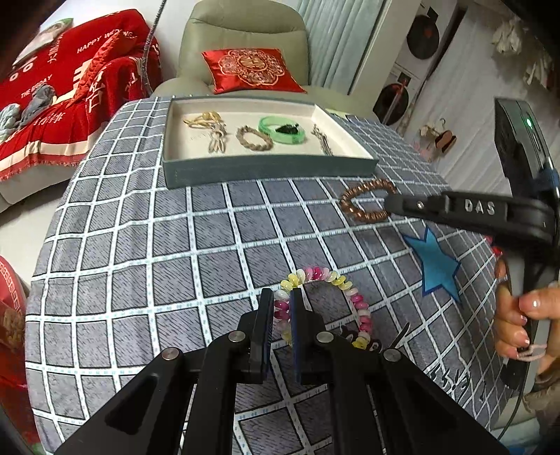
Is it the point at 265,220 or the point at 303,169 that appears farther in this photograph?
the point at 303,169

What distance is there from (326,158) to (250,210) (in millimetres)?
117

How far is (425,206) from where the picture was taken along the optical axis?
139 mm

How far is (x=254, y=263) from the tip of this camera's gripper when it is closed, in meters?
0.053

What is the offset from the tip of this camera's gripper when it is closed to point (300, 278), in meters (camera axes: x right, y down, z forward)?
(0.012, -0.009, 0.009)

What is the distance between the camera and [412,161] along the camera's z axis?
43.7 cm

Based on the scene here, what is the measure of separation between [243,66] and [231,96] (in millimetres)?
639

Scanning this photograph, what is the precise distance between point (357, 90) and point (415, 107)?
4.507 feet

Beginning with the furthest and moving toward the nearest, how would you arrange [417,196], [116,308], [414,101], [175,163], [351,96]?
[414,101], [351,96], [175,163], [417,196], [116,308]

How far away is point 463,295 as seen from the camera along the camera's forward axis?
0.708 ft

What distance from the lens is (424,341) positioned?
0.537 feet

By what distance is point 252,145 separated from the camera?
266 millimetres

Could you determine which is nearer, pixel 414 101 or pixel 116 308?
pixel 116 308

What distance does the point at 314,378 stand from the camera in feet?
0.210

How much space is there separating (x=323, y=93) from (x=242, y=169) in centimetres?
96.6

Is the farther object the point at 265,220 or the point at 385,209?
the point at 265,220

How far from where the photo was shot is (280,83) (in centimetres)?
77.4

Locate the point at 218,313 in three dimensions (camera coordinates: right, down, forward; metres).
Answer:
(-0.045, 0.053, 0.143)

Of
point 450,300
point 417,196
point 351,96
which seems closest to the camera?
point 417,196

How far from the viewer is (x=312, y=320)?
0.090 metres

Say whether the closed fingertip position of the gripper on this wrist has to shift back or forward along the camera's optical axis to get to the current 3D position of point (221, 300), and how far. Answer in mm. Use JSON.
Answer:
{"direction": "forward", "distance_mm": 19}

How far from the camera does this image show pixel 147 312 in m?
0.128

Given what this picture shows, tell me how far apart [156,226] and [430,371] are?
295 millimetres

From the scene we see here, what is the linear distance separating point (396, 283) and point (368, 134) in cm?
40.7

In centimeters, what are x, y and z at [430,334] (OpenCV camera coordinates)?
(15.3, 9.8, 17.0)

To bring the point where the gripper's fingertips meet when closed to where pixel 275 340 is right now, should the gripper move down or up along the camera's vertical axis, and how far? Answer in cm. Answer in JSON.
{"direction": "down", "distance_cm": 3.7}

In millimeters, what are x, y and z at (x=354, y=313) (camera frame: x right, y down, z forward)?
(60, 62, 168)
